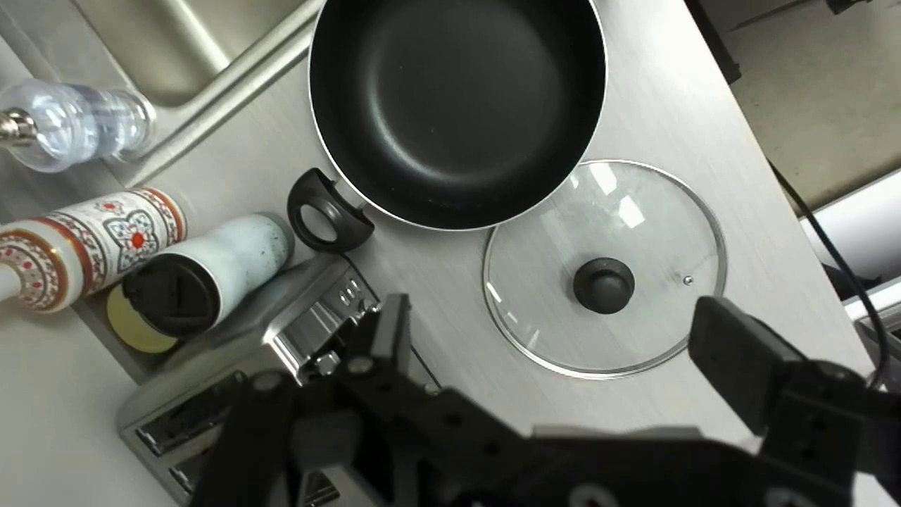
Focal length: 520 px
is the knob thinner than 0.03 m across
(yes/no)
No.
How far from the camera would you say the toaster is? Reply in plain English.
The camera sees the toaster at a depth of 0.481 m.
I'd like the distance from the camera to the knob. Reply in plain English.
The camera sees the knob at a depth of 0.518 m.
